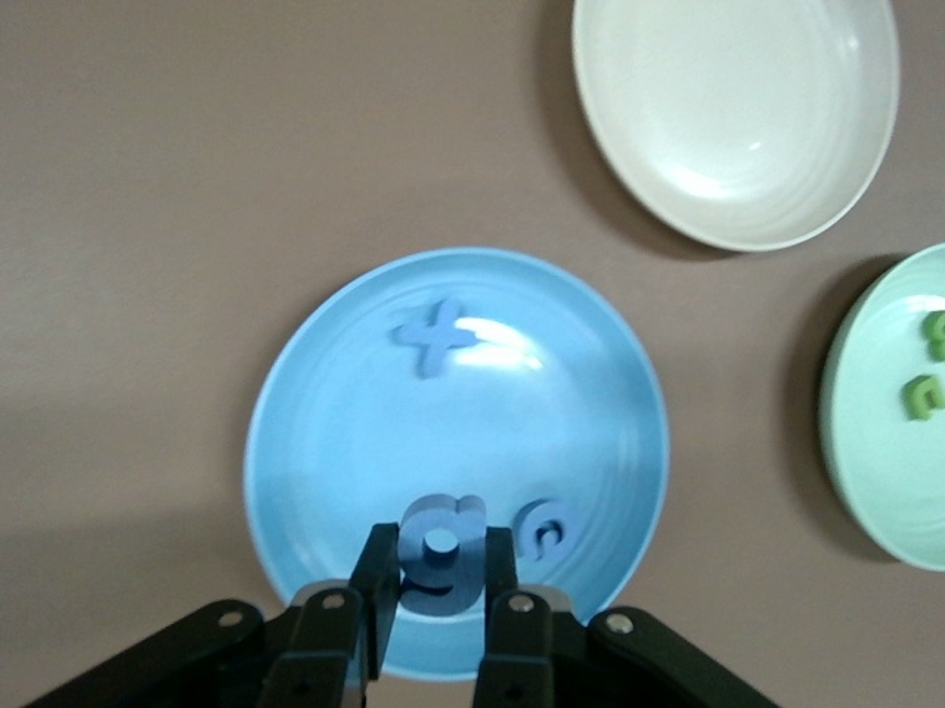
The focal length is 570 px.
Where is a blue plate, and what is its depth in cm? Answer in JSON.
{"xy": [464, 372], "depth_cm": 28.0}
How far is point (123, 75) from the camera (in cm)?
24.1
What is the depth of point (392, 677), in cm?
28.1
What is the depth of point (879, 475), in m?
0.35
